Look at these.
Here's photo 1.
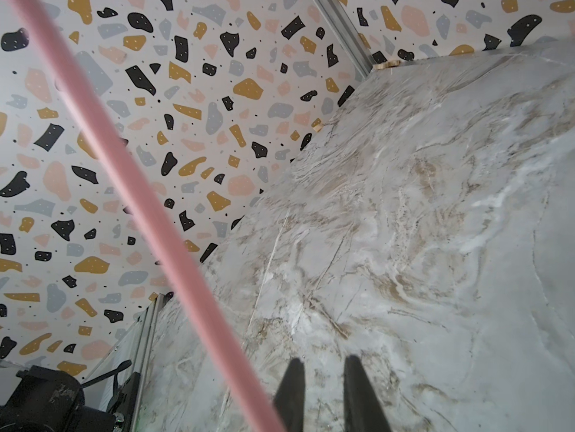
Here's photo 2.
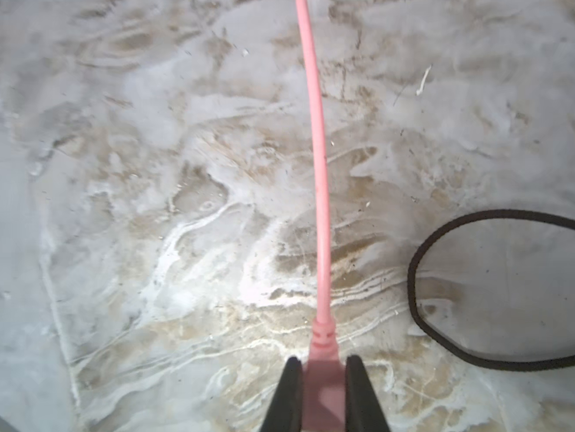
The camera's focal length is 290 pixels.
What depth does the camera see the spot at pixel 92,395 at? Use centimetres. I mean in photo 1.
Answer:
66.3
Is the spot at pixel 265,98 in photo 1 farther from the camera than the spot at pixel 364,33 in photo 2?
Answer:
Yes.
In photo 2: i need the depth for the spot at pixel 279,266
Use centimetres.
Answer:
18.1
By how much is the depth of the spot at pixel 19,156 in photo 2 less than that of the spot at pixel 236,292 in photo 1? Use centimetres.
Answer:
27.6
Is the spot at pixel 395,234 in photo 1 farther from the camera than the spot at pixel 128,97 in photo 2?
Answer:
Yes.
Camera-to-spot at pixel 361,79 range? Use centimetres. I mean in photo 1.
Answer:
70.7
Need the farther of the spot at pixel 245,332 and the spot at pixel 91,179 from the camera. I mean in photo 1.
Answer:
spot at pixel 91,179
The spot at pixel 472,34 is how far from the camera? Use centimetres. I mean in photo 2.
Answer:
15.8
